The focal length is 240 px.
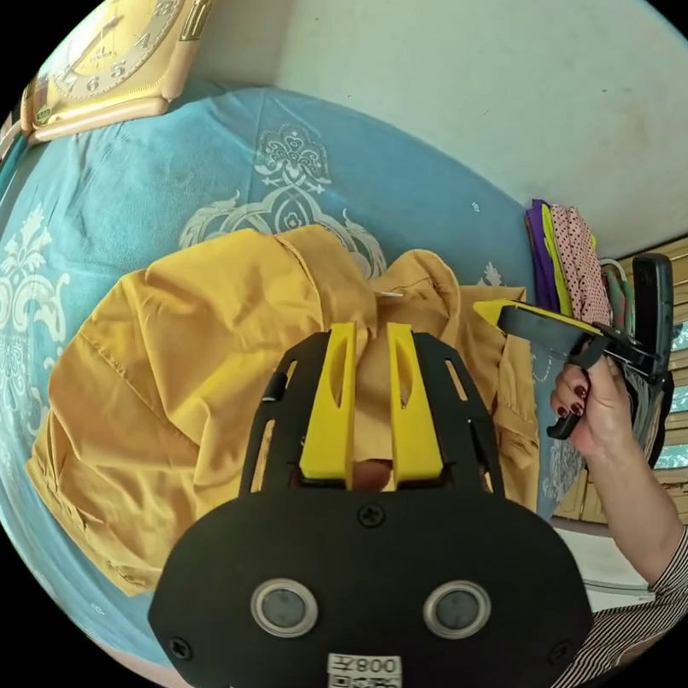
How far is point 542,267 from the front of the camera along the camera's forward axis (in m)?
0.43

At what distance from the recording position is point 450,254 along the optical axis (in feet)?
1.11

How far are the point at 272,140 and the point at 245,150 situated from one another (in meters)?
0.04

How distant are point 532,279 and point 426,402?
23.36 inches

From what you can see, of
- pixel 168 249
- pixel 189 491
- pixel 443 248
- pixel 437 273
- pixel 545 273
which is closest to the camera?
pixel 189 491

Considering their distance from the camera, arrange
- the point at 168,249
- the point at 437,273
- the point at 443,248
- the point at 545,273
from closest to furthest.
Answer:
the point at 168,249
the point at 437,273
the point at 443,248
the point at 545,273

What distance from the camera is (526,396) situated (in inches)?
13.50

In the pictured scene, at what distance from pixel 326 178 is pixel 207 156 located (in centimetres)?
15.5

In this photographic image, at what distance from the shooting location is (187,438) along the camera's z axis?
0.548ft

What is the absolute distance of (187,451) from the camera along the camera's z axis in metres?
0.16

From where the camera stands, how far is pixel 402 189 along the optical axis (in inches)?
12.37

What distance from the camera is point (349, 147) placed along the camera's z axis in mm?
286

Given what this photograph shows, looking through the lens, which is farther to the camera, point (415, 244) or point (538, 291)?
point (538, 291)

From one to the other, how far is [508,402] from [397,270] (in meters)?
0.29

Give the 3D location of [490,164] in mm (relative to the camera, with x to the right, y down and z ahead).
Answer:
(343, -435, 408)

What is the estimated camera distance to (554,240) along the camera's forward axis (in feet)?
1.31

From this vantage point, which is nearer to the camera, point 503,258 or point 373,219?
point 373,219

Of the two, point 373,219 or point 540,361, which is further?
point 540,361

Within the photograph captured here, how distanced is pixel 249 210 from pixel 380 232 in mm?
163

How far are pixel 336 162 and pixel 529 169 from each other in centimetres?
54.0

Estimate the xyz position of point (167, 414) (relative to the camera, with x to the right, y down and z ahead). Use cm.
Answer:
(-13.9, 5.5, 15.7)

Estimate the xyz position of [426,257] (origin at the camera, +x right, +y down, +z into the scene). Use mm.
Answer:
(96, -101, 258)

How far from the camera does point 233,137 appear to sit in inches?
8.62
